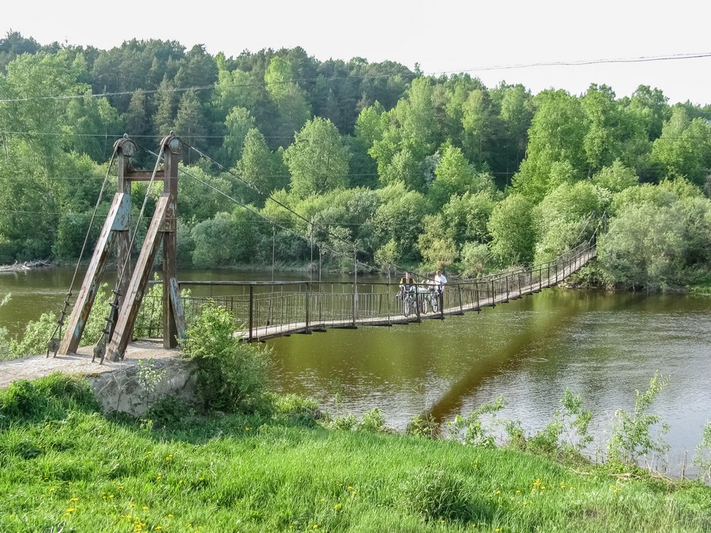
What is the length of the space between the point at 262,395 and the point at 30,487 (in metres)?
4.33

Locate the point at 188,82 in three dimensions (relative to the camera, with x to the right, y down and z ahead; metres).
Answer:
(-16.77, -18.48, 65.62)

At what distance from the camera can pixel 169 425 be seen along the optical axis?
23.1 ft

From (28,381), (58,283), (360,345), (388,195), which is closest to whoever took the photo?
(28,381)

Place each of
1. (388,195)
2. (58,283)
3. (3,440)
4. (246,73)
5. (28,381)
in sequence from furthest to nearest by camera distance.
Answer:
(246,73) → (388,195) → (58,283) → (28,381) → (3,440)

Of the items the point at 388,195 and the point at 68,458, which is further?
the point at 388,195

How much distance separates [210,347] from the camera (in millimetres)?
7879

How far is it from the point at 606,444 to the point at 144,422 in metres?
6.16

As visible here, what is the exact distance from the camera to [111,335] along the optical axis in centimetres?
774

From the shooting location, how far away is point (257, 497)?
4.93 meters

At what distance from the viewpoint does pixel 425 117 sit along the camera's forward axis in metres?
57.3

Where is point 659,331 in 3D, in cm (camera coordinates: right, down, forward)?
(915, 195, 1970)

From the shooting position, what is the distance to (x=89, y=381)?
21.7 feet

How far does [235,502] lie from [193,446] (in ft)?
4.74

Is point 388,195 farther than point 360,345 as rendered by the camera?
Yes

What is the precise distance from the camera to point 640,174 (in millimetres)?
45594

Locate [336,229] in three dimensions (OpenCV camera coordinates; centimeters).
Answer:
(-115, -229, 4034)

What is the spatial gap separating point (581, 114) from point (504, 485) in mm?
46257

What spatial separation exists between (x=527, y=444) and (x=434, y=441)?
1608mm

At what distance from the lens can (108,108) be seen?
5425 cm

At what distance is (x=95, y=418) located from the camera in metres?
6.16

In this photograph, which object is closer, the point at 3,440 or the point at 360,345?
the point at 3,440

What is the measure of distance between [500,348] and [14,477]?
14.5 meters
